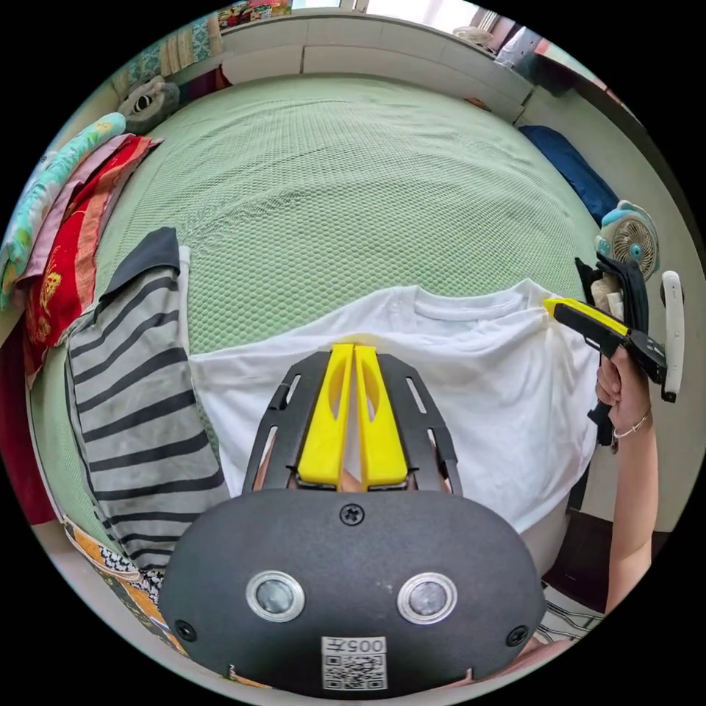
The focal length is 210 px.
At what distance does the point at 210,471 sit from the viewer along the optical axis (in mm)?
150

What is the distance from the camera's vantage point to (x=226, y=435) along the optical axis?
0.170m

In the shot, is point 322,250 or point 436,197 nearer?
point 322,250

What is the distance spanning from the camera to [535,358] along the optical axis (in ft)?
0.801

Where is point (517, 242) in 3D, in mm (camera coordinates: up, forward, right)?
(209, 275, 297)

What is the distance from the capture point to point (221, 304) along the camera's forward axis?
19.6cm

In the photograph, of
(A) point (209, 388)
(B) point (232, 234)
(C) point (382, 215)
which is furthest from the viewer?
(C) point (382, 215)

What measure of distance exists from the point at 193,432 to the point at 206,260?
0.652ft

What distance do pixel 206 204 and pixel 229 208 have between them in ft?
0.193

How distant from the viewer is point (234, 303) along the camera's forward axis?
19.8cm

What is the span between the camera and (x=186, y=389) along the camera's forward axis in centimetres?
14.9

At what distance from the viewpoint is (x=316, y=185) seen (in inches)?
9.08

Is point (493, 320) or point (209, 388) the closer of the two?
point (209, 388)

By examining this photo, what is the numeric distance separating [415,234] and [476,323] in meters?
0.141

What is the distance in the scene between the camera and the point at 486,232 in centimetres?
26.5

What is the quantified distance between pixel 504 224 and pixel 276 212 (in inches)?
15.22

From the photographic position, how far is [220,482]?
153 mm

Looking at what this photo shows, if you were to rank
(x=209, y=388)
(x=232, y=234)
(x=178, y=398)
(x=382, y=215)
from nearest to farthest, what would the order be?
1. (x=178, y=398)
2. (x=209, y=388)
3. (x=232, y=234)
4. (x=382, y=215)

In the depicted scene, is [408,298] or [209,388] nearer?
[209,388]

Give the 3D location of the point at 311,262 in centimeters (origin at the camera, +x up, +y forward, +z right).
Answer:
(10.5, 21.5, -5.0)

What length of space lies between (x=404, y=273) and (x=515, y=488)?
347mm

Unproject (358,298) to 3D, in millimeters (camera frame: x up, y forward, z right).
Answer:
(61, 214, 3)

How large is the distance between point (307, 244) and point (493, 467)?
0.363 metres
